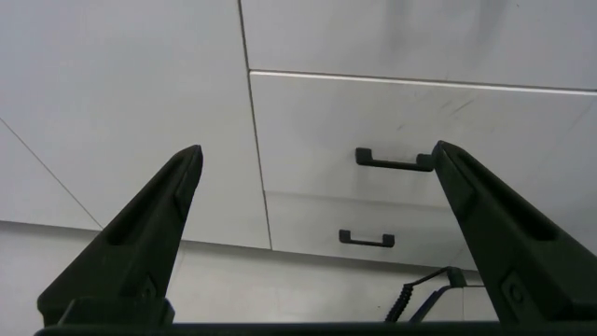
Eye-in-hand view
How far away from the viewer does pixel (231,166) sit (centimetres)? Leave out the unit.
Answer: 46.6
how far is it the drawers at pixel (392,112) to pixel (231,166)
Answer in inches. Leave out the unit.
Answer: 9.7
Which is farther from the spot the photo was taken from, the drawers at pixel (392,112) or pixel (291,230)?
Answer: pixel (291,230)
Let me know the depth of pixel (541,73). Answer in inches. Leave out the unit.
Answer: 12.2
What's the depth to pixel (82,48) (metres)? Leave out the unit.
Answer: 0.351
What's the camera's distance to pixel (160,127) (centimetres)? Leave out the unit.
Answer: 42.6
